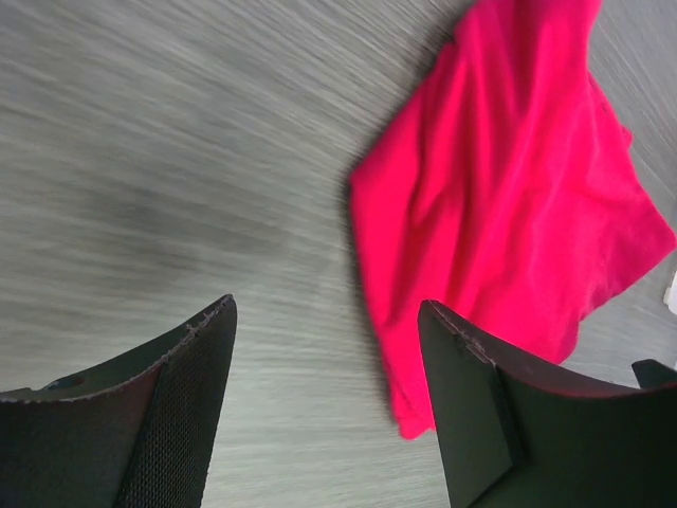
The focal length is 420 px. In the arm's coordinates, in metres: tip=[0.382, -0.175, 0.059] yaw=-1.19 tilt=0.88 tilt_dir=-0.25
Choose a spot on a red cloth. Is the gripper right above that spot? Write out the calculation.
Red cloth: at (501, 206)
Going straight down, the gripper lands at: (271, 280)
Error right in the picture ≈ 0.101 m
Error up in the picture ≈ 0.031 m
Picture right, in the arm's axes = (cos(yaw), sin(yaw)) = (cos(-1.19), sin(-1.19)) = (0.372, -0.928)
Picture up, in the arm's axes = (-sin(yaw), cos(yaw)) = (0.928, 0.372)
Move = error right × picture right + error up × picture up = 0.101 × (0.372, -0.928) + 0.031 × (0.928, 0.372) = (0.066, -0.082) m
Goal = tip + move = (0.382, -0.175) + (0.066, -0.082) = (0.448, -0.257) m
Distance to move = √(0.066² + (-0.082)²) = 0.105 m
Lined up (within 0.02 m)? 0.105 ≥ 0.02, so no
